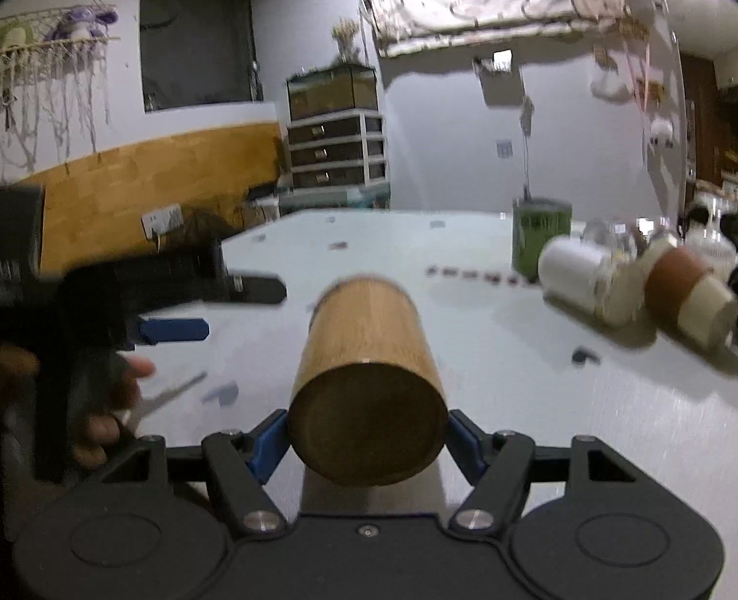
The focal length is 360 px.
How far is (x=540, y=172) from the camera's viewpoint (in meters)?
1.11

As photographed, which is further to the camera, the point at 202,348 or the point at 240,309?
the point at 240,309

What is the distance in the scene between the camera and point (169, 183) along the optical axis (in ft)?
3.73

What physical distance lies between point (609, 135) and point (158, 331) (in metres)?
1.31

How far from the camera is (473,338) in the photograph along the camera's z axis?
0.940ft

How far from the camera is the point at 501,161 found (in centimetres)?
117.3

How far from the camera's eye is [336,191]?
1.22 meters

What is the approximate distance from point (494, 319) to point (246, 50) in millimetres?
1793

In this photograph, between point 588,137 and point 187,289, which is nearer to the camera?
point 187,289

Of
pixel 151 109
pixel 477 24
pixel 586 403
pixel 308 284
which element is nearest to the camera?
pixel 586 403

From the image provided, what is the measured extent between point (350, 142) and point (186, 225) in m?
0.64

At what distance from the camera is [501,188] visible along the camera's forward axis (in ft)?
3.98

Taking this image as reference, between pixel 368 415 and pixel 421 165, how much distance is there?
1.36 metres

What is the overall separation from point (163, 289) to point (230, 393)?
0.411ft

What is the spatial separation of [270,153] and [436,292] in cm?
145.6

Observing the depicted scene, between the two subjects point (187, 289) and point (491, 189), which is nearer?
point (187, 289)

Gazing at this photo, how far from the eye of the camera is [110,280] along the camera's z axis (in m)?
0.13

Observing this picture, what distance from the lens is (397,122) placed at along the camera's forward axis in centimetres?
130.3

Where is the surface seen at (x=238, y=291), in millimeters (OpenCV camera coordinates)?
(-64, -5, 171)

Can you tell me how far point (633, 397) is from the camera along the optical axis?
0.19 metres

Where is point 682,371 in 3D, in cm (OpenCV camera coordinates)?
(24.5, 5.0, 20.0)

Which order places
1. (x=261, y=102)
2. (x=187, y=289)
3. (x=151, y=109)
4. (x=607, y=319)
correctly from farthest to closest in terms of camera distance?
(x=261, y=102) → (x=151, y=109) → (x=607, y=319) → (x=187, y=289)

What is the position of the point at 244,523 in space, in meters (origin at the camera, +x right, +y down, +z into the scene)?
(-0.022, 0.039, 0.053)
